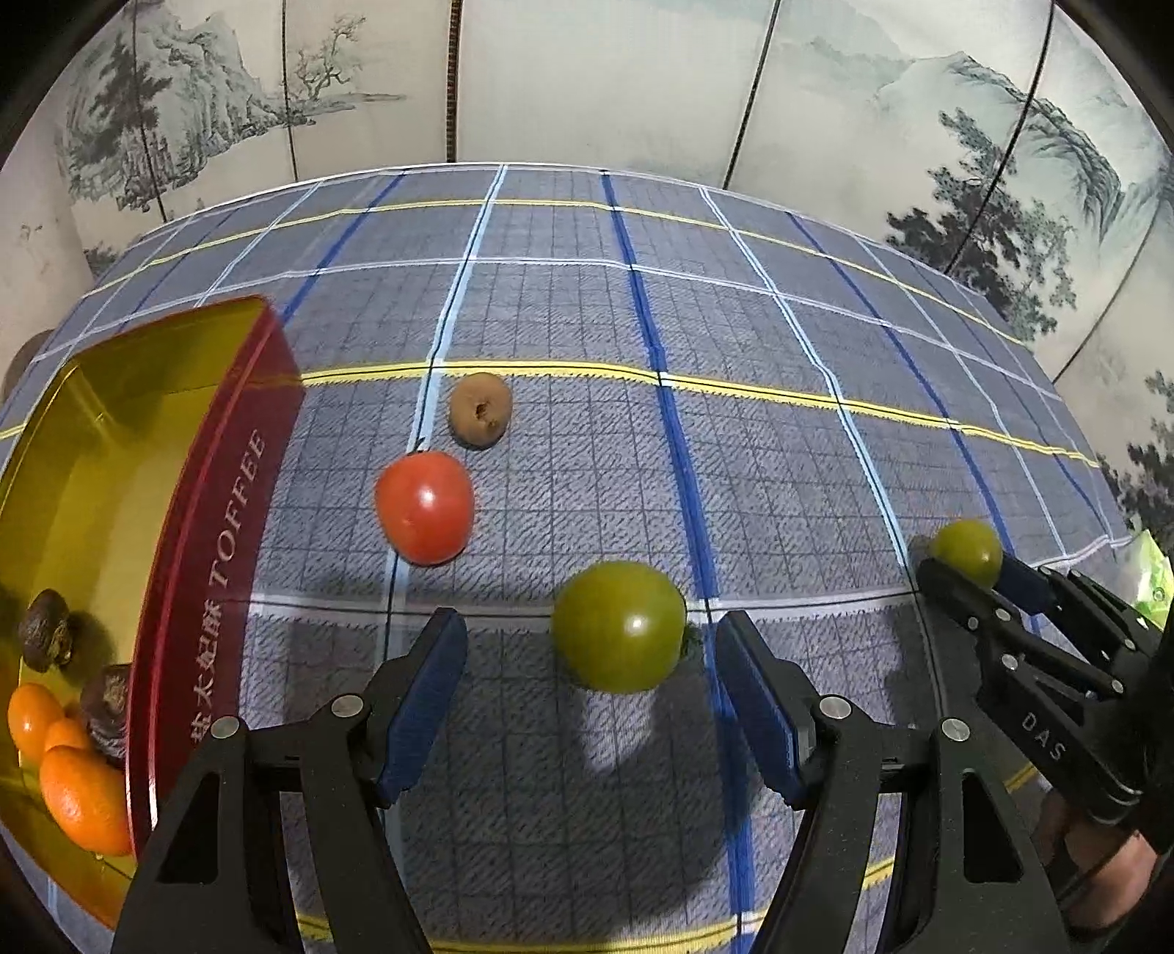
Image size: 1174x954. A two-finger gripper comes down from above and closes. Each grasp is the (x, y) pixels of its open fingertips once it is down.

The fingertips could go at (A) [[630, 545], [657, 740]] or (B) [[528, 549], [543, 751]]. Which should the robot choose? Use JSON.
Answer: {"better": "A", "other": "slips"}

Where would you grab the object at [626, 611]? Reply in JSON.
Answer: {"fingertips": [[529, 585], [693, 694]]}

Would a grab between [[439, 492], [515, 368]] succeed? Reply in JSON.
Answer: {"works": false, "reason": "blocked"}

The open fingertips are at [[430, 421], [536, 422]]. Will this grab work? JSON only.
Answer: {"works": true}

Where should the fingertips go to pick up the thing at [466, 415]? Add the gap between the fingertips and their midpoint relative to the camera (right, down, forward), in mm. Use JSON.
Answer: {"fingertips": [[425, 429], [540, 418]], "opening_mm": 45, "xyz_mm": [-40, -28, 168]}

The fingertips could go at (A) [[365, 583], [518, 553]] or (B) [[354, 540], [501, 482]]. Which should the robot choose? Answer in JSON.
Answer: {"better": "B", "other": "slips"}

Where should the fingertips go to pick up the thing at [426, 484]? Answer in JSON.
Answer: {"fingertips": [[357, 552], [508, 497]]}

